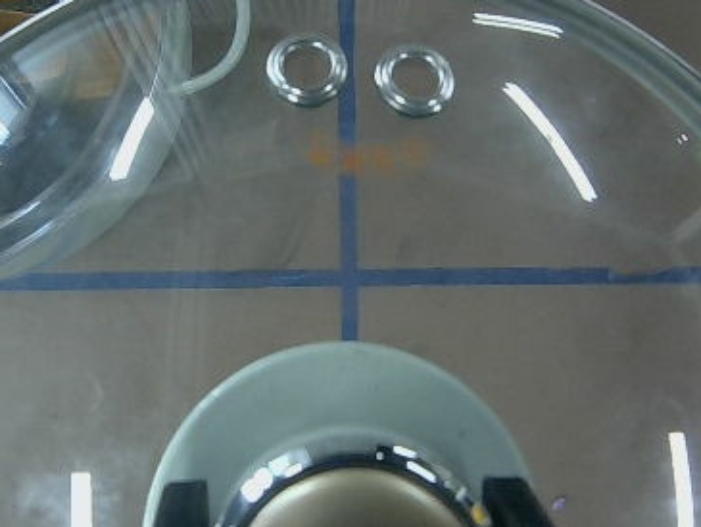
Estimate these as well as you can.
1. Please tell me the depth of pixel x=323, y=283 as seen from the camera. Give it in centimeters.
48.3 centimeters
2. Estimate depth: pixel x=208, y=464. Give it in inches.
6.1 inches
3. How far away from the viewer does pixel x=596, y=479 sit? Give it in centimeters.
52.2 centimeters
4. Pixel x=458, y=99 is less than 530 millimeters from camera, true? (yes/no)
Yes
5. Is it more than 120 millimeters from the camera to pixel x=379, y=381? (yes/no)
Yes
